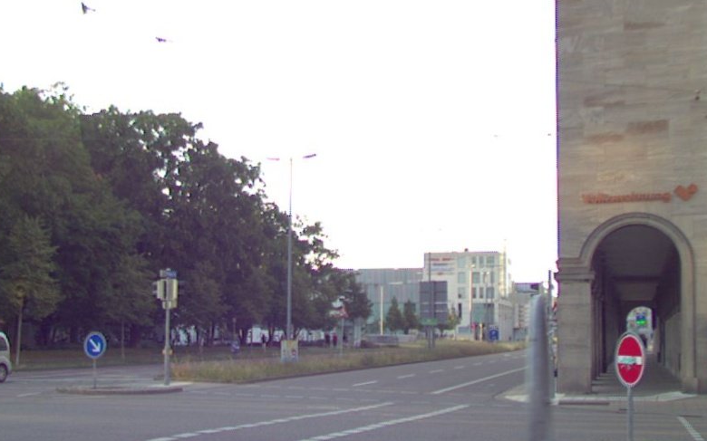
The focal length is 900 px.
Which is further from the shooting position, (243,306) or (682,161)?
(243,306)

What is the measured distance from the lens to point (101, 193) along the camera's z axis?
5610 centimetres

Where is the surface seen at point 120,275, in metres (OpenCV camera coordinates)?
(-15.67, 3.57, 59.26)

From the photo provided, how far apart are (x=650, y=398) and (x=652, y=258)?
2047 centimetres

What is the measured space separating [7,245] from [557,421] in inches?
1424

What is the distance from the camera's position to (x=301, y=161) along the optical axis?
123 feet

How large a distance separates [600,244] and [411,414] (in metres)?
9.09

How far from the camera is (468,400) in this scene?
2605cm

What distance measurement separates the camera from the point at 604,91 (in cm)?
2698

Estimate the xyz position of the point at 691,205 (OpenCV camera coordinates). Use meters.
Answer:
(9.16, -0.36, 25.93)

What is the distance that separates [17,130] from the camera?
4533cm

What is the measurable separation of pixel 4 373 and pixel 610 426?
20843 millimetres

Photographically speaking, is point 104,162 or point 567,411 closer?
point 567,411

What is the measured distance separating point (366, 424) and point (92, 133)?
184ft

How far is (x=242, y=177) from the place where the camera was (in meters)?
72.3

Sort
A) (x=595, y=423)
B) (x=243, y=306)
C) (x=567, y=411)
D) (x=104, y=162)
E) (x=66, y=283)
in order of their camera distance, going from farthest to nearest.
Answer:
1. (x=243, y=306)
2. (x=104, y=162)
3. (x=66, y=283)
4. (x=567, y=411)
5. (x=595, y=423)

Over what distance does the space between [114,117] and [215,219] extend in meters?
10.4

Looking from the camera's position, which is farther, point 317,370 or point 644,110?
point 317,370

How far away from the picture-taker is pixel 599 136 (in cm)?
2685

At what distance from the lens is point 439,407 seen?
2301cm

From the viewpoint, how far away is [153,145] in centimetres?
6548

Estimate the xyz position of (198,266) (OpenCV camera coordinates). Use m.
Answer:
(-11.38, 3.29, 64.78)

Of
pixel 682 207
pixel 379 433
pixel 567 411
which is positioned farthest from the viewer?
pixel 682 207
